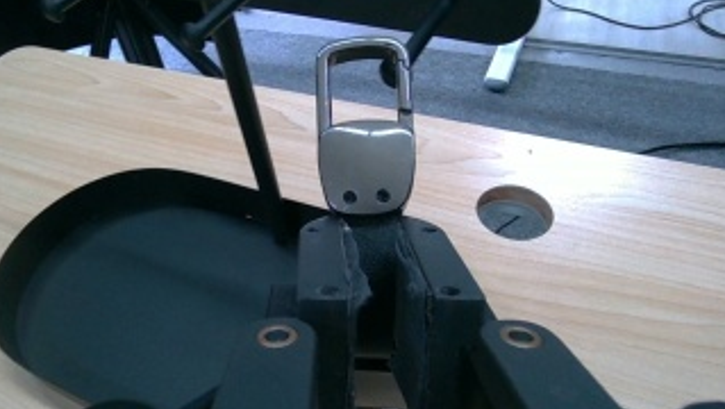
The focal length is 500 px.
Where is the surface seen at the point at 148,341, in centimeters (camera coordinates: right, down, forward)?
(-12.5, 8.0, 27.6)

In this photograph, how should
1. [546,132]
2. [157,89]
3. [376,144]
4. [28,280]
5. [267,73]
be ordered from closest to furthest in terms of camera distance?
1. [376,144]
2. [28,280]
3. [157,89]
4. [546,132]
5. [267,73]

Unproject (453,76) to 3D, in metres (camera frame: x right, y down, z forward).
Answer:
(0.276, -0.394, 1.570)

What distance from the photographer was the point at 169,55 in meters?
1.589

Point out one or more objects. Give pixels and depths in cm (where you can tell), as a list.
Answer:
- pegs (430, 28): 14.5 cm
- metal key clip (367, 128)

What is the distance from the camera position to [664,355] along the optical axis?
269mm

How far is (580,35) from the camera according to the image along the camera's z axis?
169.4 cm

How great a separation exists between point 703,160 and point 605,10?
2.476ft

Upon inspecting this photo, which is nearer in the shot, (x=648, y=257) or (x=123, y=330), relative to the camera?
(x=123, y=330)

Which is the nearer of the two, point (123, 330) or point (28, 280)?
point (123, 330)

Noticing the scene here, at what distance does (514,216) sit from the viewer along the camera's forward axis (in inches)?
13.83

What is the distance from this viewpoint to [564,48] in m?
1.644

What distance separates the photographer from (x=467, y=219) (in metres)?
0.337

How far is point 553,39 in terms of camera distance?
1686 millimetres

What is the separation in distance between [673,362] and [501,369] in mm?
255

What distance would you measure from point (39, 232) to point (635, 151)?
1367 mm

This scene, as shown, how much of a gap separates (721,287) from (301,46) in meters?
1.599

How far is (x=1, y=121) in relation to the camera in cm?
43.2
